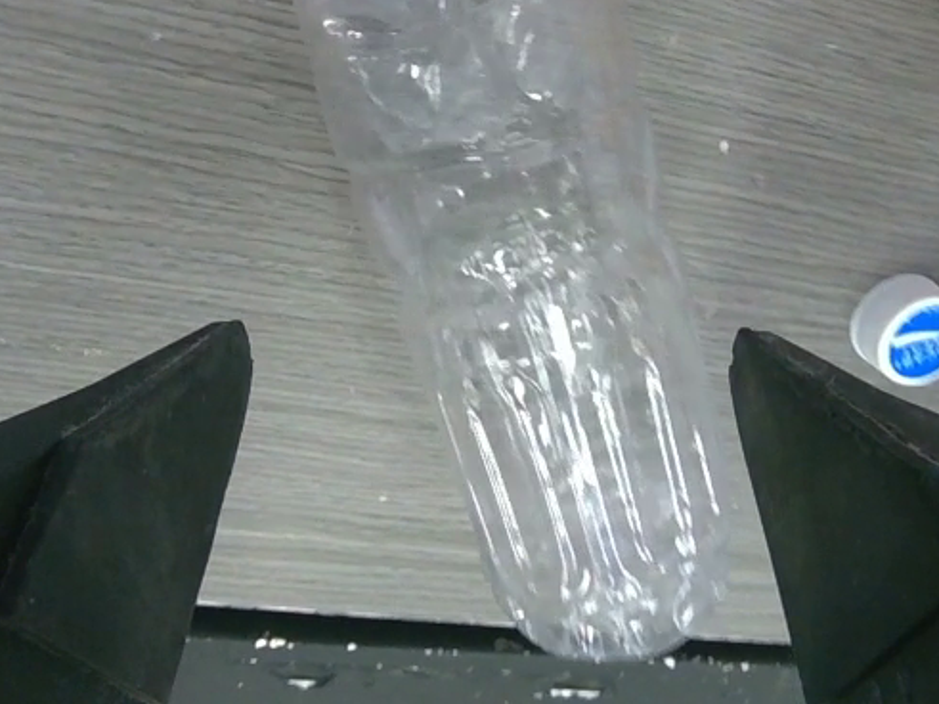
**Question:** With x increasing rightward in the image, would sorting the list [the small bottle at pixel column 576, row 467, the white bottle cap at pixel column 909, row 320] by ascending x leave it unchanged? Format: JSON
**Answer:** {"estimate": "yes"}

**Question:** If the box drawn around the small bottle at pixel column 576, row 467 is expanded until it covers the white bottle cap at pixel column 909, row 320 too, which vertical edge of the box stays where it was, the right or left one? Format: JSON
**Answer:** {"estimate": "left"}

